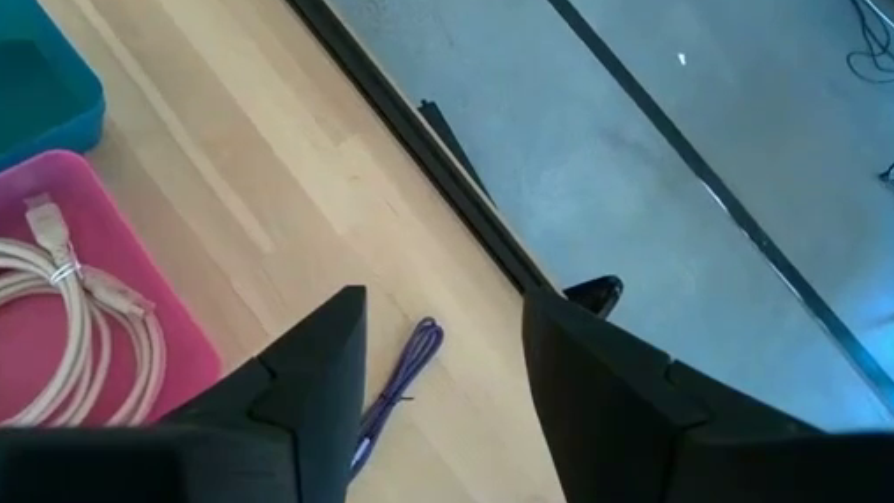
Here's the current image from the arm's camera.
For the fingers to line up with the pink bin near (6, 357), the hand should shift 27 cm left.
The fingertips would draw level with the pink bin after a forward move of 22 cm.
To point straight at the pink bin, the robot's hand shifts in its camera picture down.
